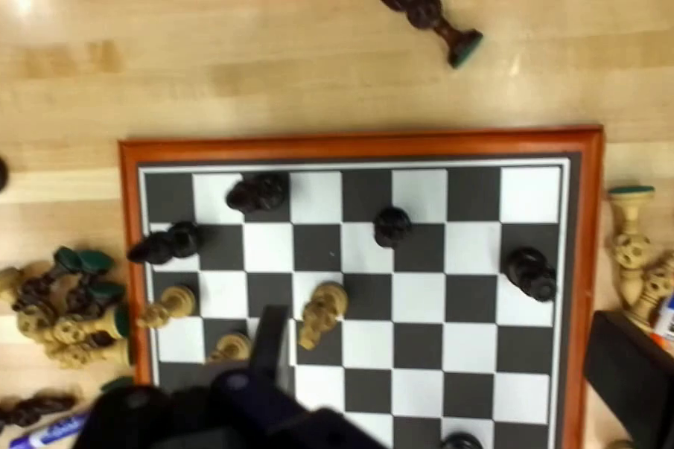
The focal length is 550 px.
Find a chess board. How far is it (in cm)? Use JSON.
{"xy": [447, 356], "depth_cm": 43.1}
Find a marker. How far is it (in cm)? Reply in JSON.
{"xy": [33, 440], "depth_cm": 50.5}
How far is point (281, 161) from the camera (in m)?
0.43
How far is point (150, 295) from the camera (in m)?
0.47
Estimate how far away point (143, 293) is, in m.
0.47
